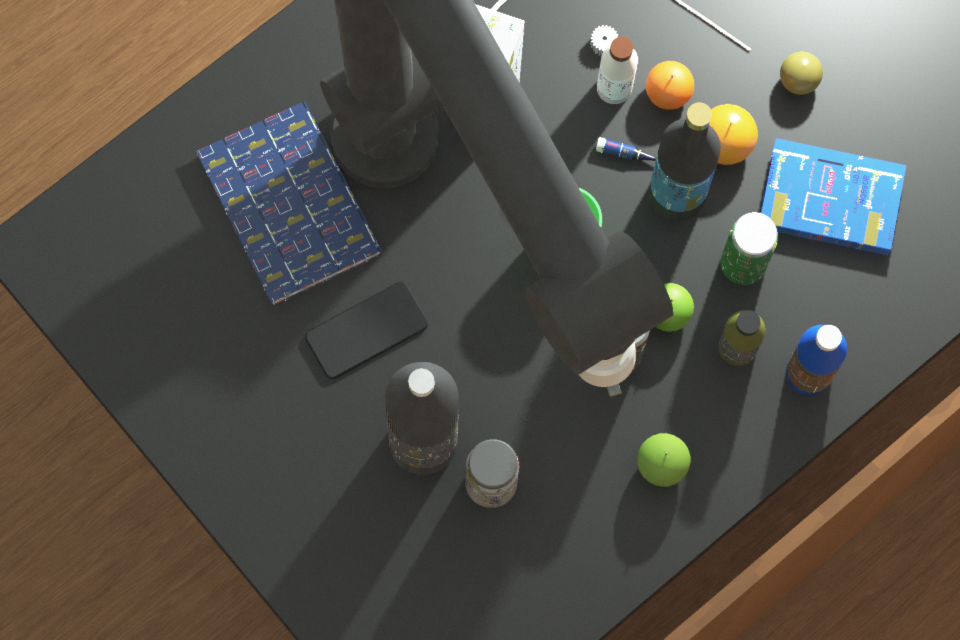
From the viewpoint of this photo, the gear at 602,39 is 336 centimeters away.
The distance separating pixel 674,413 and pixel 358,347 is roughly 42 centimeters.
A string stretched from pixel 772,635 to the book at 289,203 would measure 111 centimeters.
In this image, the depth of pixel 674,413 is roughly 325 centimeters.
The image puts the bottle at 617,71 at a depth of 326 centimeters.
